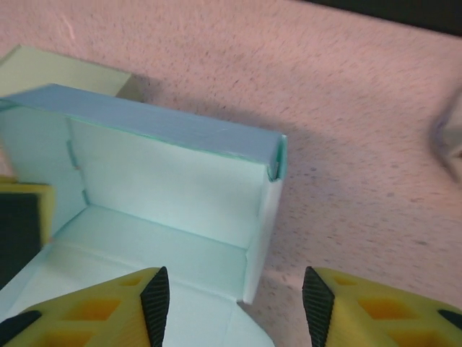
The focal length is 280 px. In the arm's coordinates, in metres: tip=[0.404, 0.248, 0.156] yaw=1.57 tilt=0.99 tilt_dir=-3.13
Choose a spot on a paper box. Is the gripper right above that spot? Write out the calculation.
Paper box: at (159, 187)
Going straight down, the gripper lands at: (240, 313)
Gap right in the picture ≈ -0.056 m
Gap up in the picture ≈ 0.079 m
Picture right, in the arm's axes = (cos(yaw), sin(yaw)) = (cos(1.57), sin(1.57)) = (0.001, 1.000)
Picture up, in the arm's axes = (-sin(yaw), cos(yaw)) = (-1.000, 0.001)
Move = gap right · picture right + gap up · picture up = -0.056 · (0.001, 1.000) + 0.079 · (-1.000, 0.001) = (-0.079, -0.056) m
Target = tip + move = (0.404, 0.248) + (-0.079, -0.056) = (0.325, 0.192) m
Distance to move = √((-0.079)² + (-0.056)²) = 0.097 m
Lined up (within 0.02 m)? 0.097 ≥ 0.02, so no
